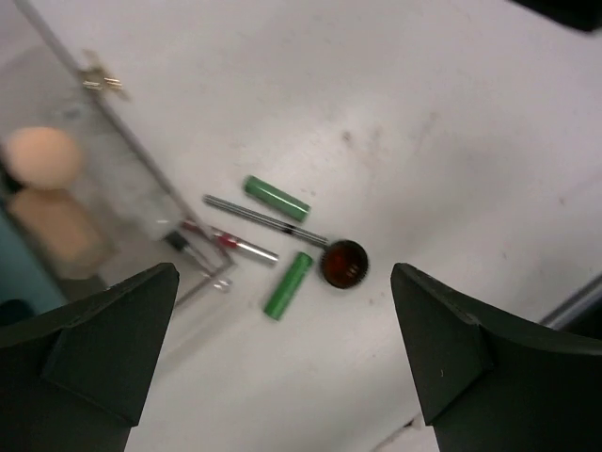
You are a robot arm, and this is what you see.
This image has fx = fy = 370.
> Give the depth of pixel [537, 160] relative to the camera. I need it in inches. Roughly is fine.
15 inches
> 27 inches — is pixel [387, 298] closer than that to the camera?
Yes
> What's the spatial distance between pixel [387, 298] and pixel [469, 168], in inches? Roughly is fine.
6 inches
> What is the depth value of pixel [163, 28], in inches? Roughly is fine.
15 inches
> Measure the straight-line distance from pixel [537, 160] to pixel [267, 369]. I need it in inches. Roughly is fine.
14 inches
